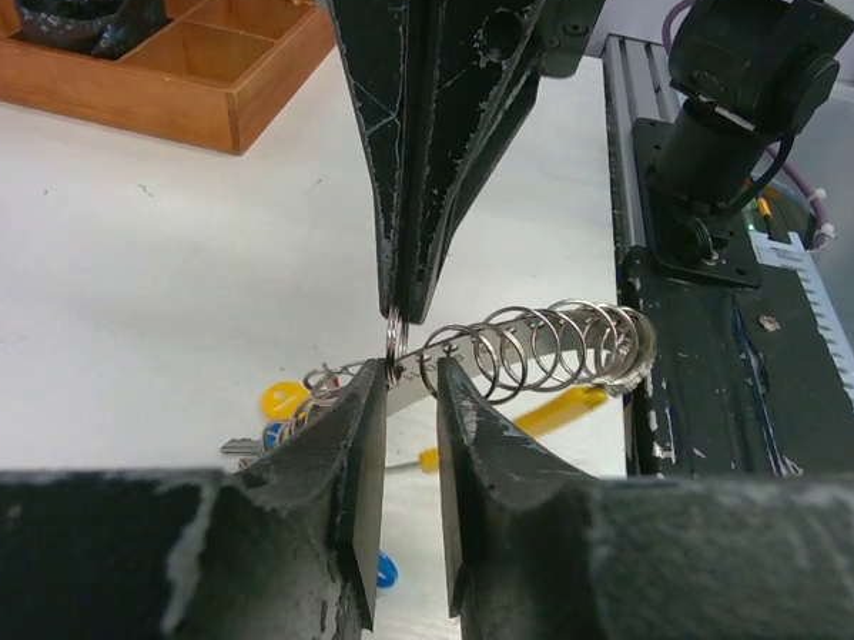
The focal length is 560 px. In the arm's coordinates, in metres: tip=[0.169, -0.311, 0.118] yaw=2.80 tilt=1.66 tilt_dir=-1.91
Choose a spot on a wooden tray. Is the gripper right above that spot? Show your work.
Wooden tray: pixel (197, 90)
Where the gripper would land: (410, 368)
Error right in the picture ≈ -0.138 m
Error up in the picture ≈ 0.262 m
Picture right, in the arm's axes = (cos(yaw), sin(yaw)) = (cos(2.80), sin(2.80)) = (-0.942, 0.335)
Picture up, in the arm's axes = (-sin(yaw), cos(yaw)) = (-0.335, -0.942)
Move = error right · picture right + error up · picture up = -0.138 · (-0.942, 0.335) + 0.262 · (-0.335, -0.942) = (0.042, -0.293) m
New position = tip + move = (0.169, -0.311) + (0.042, -0.293) = (0.211, -0.604) m
Length of the move = √(0.042² + (-0.293)²) = 0.296 m
Lined up (within 0.02 m)? 0.296 ≥ 0.02, so no
